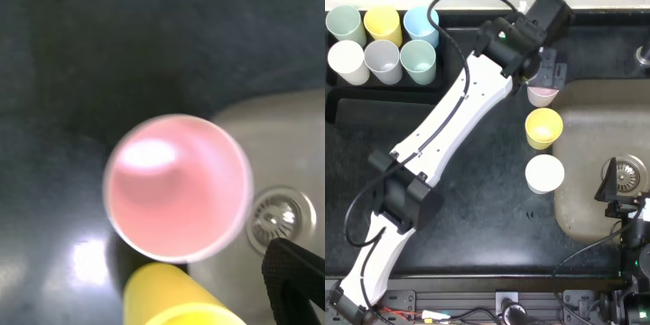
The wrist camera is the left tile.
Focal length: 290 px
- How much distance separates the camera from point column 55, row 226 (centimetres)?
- 21.0 centimetres
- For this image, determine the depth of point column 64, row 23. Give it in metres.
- 0.205 metres
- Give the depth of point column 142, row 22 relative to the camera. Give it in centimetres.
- 22.6 centimetres
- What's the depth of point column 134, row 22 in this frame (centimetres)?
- 22.4 centimetres
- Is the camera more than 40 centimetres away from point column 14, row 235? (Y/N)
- N
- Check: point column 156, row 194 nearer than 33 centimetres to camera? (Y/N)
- Y
